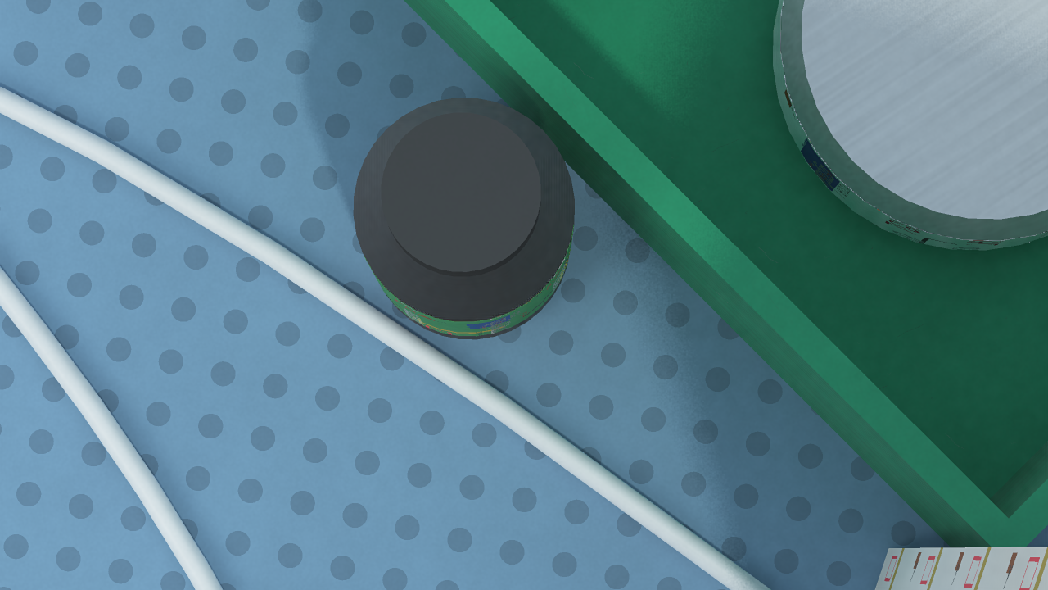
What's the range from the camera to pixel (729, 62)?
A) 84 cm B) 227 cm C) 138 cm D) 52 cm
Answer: A) 84 cm
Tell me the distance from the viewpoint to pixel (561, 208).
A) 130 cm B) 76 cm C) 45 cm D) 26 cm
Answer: B) 76 cm
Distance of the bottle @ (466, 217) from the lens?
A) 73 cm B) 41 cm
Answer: A) 73 cm
